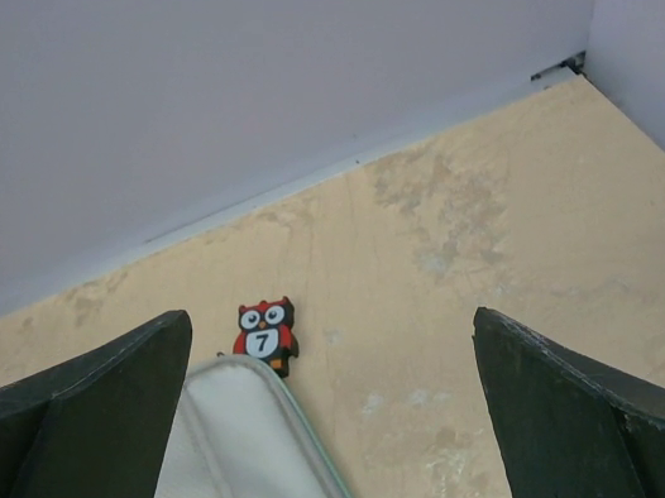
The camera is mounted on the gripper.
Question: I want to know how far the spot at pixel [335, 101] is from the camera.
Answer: 20.3 inches

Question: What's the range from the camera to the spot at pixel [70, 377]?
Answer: 3.6 inches

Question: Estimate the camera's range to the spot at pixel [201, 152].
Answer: 20.3 inches

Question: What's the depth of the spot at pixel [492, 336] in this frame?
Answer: 5.2 inches

